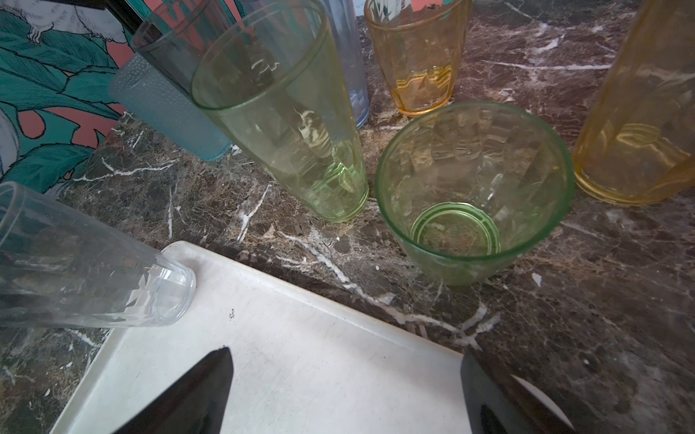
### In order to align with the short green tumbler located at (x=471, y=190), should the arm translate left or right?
The short green tumbler located at (x=471, y=190)? right.

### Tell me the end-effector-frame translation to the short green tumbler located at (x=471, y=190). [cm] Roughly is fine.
Go 9 centimeters to the right, 3 centimeters up and 11 centimeters forward.

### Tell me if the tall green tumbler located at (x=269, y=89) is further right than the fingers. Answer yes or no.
no

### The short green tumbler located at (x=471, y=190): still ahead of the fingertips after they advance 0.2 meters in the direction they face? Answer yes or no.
no

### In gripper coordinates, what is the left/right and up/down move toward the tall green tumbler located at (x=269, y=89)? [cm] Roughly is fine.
To center the tall green tumbler located at (x=269, y=89) on the tool axis, the gripper moves 3 centimeters to the left and 9 centimeters up.

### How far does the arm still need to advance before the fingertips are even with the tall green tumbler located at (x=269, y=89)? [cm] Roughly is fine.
Something like 6 centimeters.

